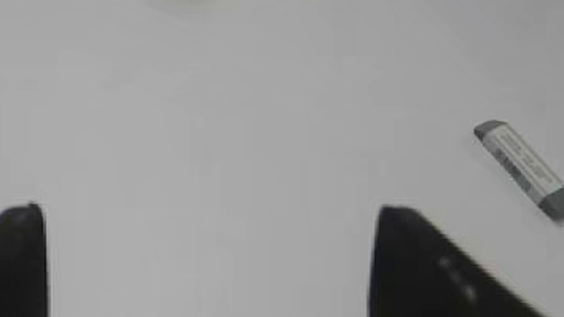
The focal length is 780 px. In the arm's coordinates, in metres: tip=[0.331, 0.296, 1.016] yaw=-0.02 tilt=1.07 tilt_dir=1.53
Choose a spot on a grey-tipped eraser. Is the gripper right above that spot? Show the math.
Grey-tipped eraser: pixel (528, 171)
Spot straight below the gripper: below the picture
Error right in the picture ~ 0.183 m
Error up in the picture ~ 0.173 m
Picture right, in the arm's axes = (cos(yaw), sin(yaw)) = (cos(-0.02), sin(-0.02)) = (1.000, -0.020)
Picture up, in the arm's axes = (-sin(yaw), cos(yaw)) = (0.020, 1.000)
Move = error right * picture right + error up * picture up = 0.183 * (1.000, -0.020) + 0.173 * (0.020, 1.000) = (0.186, 0.169) m
New position = tip + move = (0.331, 0.296) + (0.186, 0.169) = (0.517, 0.465) m
Distance to move = sqrt(0.186**2 + 0.169**2) = 0.251 m
Lined up (within 0.02 m)? 0.251 >= 0.02, so no
